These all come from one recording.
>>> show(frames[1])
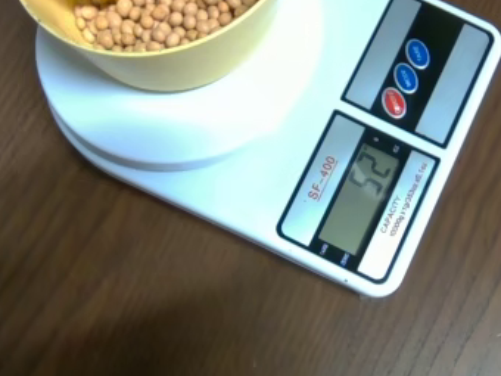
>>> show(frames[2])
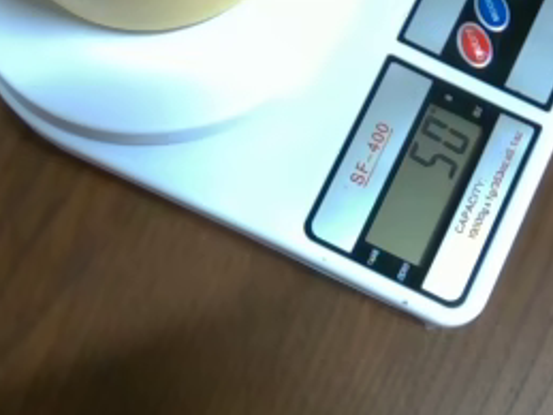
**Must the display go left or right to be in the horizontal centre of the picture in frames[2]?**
Left

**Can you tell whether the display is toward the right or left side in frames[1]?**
Right

